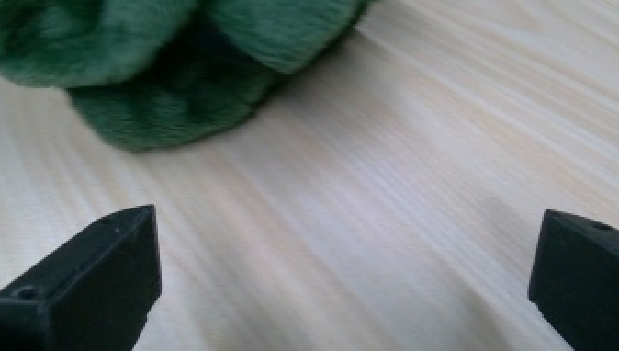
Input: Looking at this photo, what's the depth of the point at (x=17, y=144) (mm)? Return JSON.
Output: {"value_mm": 151}
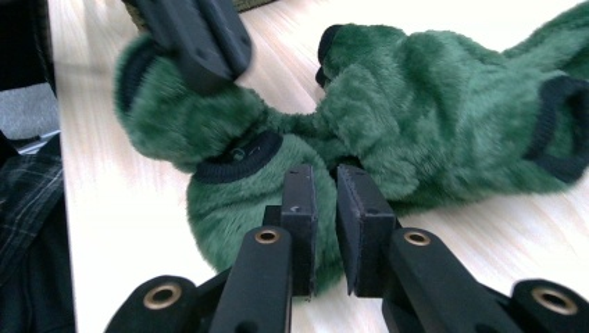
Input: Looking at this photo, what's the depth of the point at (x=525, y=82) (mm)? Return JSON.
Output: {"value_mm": 130}
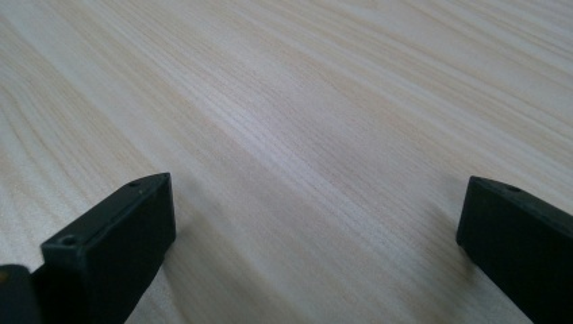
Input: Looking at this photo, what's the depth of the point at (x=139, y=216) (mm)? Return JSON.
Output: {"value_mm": 65}
